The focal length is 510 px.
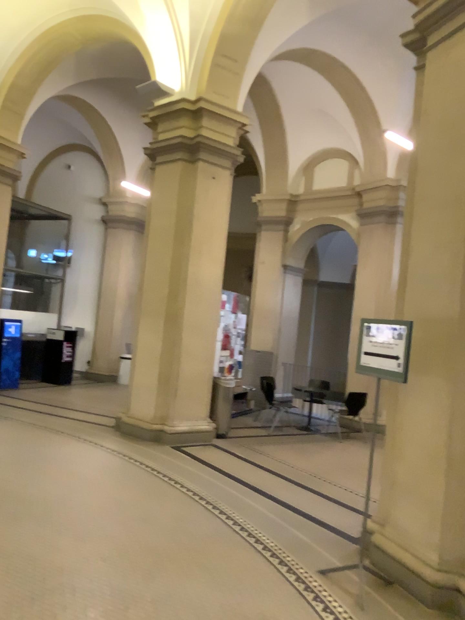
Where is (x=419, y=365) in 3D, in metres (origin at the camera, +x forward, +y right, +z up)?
(3.75, 1.35, -0.42)

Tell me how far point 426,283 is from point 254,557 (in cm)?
235

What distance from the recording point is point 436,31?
152 inches

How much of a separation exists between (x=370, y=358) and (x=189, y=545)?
1.91m

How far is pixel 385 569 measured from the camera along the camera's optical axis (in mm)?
3604

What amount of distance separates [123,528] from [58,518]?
1.73 feet

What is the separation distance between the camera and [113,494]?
15.3 feet

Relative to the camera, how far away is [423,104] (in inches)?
151

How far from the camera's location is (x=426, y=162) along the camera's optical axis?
3820 millimetres

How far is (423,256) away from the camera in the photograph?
3799mm

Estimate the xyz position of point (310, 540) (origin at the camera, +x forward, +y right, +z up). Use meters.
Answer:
(4.08, 0.61, -1.84)

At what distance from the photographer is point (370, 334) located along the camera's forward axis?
11.5 ft

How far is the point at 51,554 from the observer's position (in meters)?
3.42

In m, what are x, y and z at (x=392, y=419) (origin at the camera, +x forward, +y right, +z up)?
(4.07, 1.26, -0.88)

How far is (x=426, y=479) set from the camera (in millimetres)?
3500
